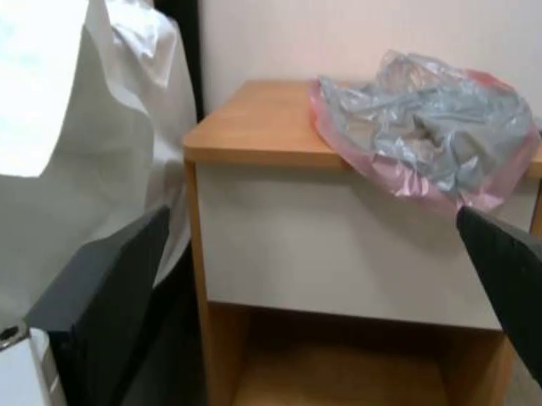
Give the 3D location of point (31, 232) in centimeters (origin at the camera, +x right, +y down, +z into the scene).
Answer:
(-14.2, 1.3, 21.0)

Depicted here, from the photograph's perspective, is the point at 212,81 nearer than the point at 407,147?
No

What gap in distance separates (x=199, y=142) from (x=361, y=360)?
0.448 m

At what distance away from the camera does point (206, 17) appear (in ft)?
2.160

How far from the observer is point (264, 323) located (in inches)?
28.41

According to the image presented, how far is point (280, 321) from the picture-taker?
0.725 metres

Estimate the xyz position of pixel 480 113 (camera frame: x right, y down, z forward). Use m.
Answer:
(0.207, -0.067, 0.337)

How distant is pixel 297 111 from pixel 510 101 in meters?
0.246

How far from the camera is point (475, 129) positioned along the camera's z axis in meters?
0.308

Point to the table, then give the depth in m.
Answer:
(259, 130), 0.408 m

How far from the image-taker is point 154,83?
45.4cm

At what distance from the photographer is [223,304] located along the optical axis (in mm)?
449

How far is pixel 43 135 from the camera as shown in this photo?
122 millimetres

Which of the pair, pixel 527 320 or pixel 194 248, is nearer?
pixel 527 320

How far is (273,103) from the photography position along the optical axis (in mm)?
522

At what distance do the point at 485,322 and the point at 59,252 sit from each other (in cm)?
41.9

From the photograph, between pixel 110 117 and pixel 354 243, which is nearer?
pixel 110 117

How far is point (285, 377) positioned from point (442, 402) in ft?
0.872
